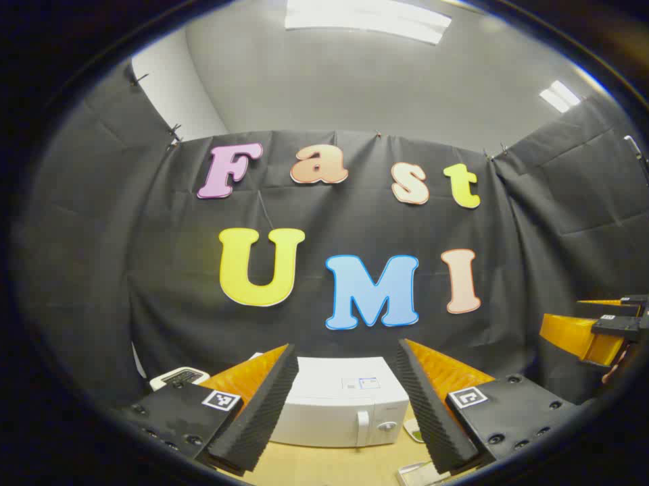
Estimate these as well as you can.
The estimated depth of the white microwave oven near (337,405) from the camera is thirty-four centimetres.
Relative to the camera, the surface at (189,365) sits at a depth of sixty-three centimetres.
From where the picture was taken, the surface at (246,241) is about eighty-one centimetres away.
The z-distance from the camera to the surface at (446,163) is ninety-six centimetres.
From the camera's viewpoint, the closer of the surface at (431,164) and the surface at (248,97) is the surface at (431,164).
